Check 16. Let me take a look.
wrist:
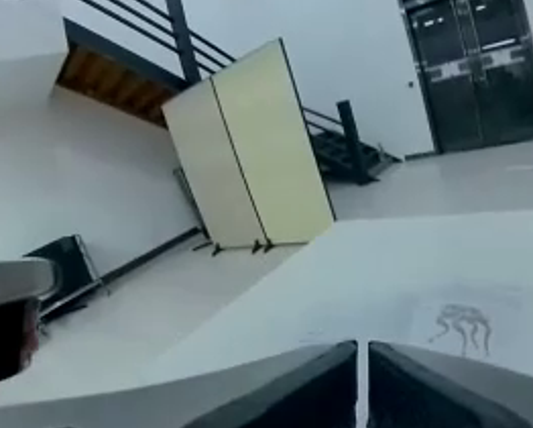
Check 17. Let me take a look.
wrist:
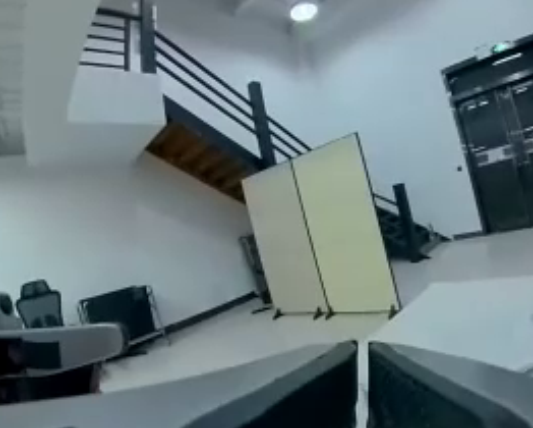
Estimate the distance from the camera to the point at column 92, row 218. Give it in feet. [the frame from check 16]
14 ft

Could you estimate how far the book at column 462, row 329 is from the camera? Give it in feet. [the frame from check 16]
1 ft

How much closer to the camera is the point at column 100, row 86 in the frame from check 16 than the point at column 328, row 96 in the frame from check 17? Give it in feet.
9 ft

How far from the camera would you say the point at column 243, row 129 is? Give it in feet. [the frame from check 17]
17 ft

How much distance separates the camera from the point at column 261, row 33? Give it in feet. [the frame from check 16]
20 ft

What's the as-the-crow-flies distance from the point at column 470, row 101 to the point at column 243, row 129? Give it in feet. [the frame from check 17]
14 ft

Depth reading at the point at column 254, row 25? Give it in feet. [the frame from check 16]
20 ft

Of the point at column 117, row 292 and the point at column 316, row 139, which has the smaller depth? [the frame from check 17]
the point at column 117, row 292

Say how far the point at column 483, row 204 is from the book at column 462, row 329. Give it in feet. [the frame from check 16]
8 ft

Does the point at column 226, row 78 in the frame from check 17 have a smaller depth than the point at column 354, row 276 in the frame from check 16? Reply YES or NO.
NO

